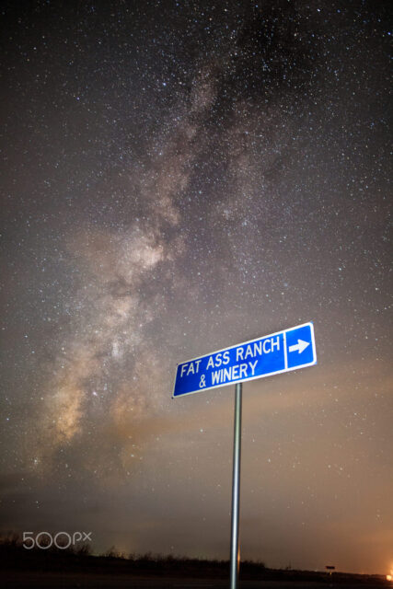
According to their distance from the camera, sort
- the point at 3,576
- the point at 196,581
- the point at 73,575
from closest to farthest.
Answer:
1. the point at 3,576
2. the point at 73,575
3. the point at 196,581

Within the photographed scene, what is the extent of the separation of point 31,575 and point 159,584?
4237 millimetres

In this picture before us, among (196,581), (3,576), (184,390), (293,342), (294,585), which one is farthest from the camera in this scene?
(294,585)

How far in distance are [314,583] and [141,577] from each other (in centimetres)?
1831

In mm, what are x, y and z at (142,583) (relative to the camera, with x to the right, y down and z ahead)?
(-1780, 9459, 12086)

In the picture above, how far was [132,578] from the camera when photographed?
1405 centimetres

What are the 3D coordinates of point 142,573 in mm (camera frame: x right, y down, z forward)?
(-2621, 13485, 17797)

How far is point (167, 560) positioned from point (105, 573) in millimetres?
19009

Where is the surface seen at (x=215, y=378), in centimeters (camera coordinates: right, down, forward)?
(26, 112, 490)

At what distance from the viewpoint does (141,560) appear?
25000mm

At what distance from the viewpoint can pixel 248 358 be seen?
466 cm

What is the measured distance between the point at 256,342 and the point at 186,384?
1.32m

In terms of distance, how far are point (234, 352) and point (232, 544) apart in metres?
2.12

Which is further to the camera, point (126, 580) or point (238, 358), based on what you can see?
point (126, 580)

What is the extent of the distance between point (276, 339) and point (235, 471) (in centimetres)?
159

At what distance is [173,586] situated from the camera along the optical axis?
41.1ft

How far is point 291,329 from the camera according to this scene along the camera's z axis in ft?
14.5

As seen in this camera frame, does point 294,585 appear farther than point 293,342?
Yes

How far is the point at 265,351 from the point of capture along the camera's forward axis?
4.54 m

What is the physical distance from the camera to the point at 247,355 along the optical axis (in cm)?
469

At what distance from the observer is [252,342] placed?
4.73 metres

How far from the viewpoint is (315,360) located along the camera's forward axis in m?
4.04

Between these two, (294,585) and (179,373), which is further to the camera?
(294,585)
